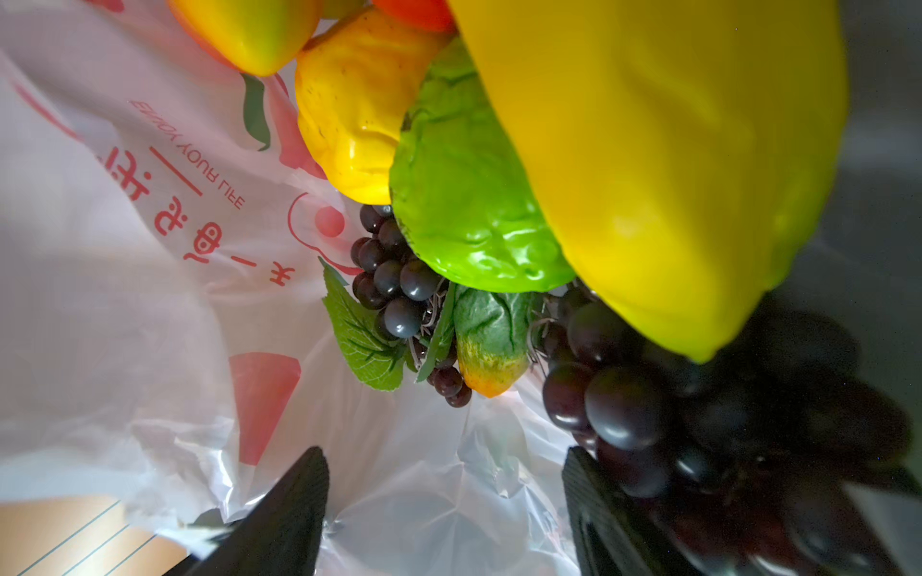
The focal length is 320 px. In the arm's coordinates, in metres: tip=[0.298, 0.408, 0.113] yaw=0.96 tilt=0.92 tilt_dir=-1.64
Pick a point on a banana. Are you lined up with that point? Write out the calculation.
Banana: pixel (673, 150)
Going straight down, the gripper lands at: (565, 349)
Gap right in the image ≈ 0.003 m
Gap up in the image ≈ 0.081 m
Image right, in the arm's axes = (cos(yaw), sin(yaw)) = (cos(0.96), sin(0.96)) = (0.574, 0.819)
Image up, in the arm's axes = (-sin(yaw), cos(yaw)) = (-0.819, 0.574)
Move = gap right * image right + gap up * image up = 0.003 * (0.574, 0.819) + 0.081 * (-0.819, 0.574) = (-0.065, 0.049) m
New position = tip + move = (0.298, 0.408) + (-0.065, 0.049) = (0.233, 0.457) m
Distance to move = sqrt((-0.065)^2 + 0.049^2) = 0.081 m
Lined up (within 0.02 m)? 0.081 >= 0.02, so no
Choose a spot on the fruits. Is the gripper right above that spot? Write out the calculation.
Fruits: pixel (464, 199)
Going straight down, the gripper lands at: (565, 349)
Gap right in the image ≈ -0.031 m
Gap up in the image ≈ 0.056 m
Image right, in the arm's axes = (cos(yaw), sin(yaw)) = (cos(0.96), sin(0.96)) = (0.574, 0.819)
Image up, in the arm's axes = (-sin(yaw), cos(yaw)) = (-0.819, 0.574)
Move = gap right * image right + gap up * image up = -0.031 * (0.574, 0.819) + 0.056 * (-0.819, 0.574) = (-0.064, 0.007) m
New position = tip + move = (0.298, 0.408) + (-0.064, 0.007) = (0.234, 0.415) m
Distance to move = sqrt((-0.064)^2 + 0.007^2) = 0.064 m
Lined up (within 0.02 m)? 0.064 >= 0.02, so no
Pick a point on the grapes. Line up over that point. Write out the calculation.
Grapes: pixel (624, 408)
Going straight down, the gripper lands at: (565, 349)
Gap right in the image ≈ 0.022 m
Gap up in the image ≈ 0.030 m (measured parallel to the ground, though from here the point appears below the landing spot)
Image right, in the arm's axes = (cos(yaw), sin(yaw)) = (cos(0.96), sin(0.96)) = (0.574, 0.819)
Image up, in the arm's axes = (-sin(yaw), cos(yaw)) = (-0.819, 0.574)
Move = gap right * image right + gap up * image up = 0.022 * (0.574, 0.819) + 0.030 * (-0.819, 0.574) = (-0.012, 0.035) m
New position = tip + move = (0.298, 0.408) + (-0.012, 0.035) = (0.286, 0.443) m
Distance to move = sqrt((-0.012)^2 + 0.035^2) = 0.037 m
Lined up before the move (within 0.02 m)? 0.037 >= 0.02, so no
